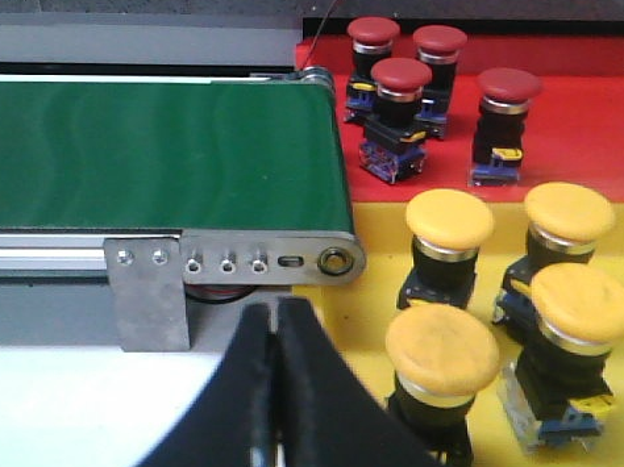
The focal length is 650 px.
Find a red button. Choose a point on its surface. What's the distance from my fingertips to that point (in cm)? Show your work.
Where the fingertips would meet: at (287, 353), depth ≈ 11.7 cm
Red button: at (504, 84), depth ≈ 39.2 cm
Forward = object depth - fingertip depth = 39.2 - 11.7 = 27.5 cm
Right of the fingertips ≈ 13.8 cm
Down from the fingertips ≈ -8.7 cm
Total distance = sqrt(forward^2 + right^2 + down^2) = sqrt(27.5^2 + 13.8^2 + (-8.7)^2) = 32.0 cm
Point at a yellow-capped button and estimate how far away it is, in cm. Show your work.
Position in the image: (440, 347)
Edges: (387, 349), (496, 349)
Apparent size = 496 - 387 = 109 px
True size ≈ 3.7 cm
Depth = focal length * true size / apparent size = 650 * 3.7 / 109 = 22.1 cm
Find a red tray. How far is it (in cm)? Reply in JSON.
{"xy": [612, 117], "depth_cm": 51.6}
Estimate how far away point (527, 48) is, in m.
0.569
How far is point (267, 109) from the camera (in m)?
0.379
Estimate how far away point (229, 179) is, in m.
0.319
